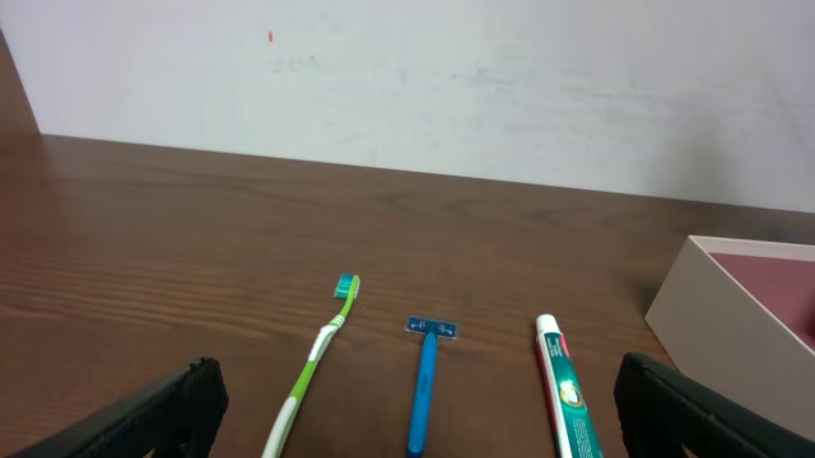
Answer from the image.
The white box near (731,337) is positioned to the gripper's right.
The forward offset of the green toothbrush from the gripper's fingertips along the approach axis is 228 mm.
Looking down the gripper's axis, the fingertips are behind the blue razor by 193 mm.
